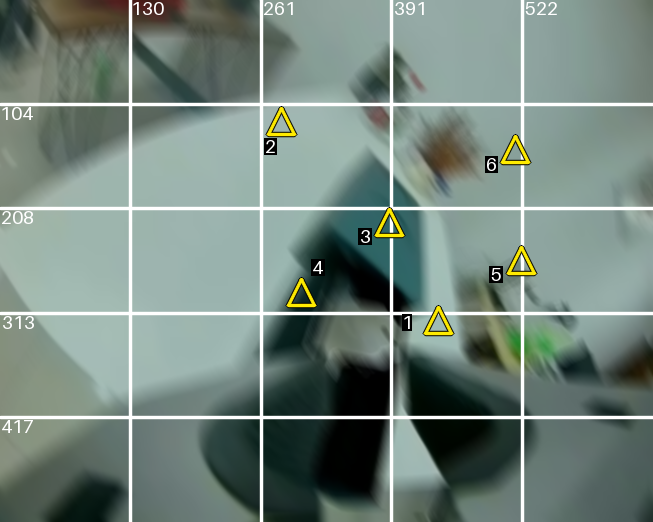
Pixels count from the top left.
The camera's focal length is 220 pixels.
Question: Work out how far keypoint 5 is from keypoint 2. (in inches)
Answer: 61.1 inches

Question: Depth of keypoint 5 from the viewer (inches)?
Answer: 42.7 inches

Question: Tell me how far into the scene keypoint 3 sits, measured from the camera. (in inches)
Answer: 11.3 inches

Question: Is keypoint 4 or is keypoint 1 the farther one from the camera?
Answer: keypoint 1

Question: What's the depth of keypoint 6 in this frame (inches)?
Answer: 34.2 inches

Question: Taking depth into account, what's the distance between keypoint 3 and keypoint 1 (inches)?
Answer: 10.3 inches

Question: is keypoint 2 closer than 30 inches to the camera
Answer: yes

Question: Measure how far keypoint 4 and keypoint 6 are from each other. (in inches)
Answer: 56.8 inches

